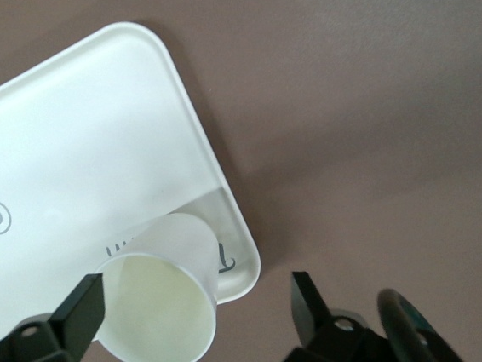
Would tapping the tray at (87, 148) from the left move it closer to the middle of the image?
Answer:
Yes.
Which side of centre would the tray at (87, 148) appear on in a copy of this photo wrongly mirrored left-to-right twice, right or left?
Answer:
Left.
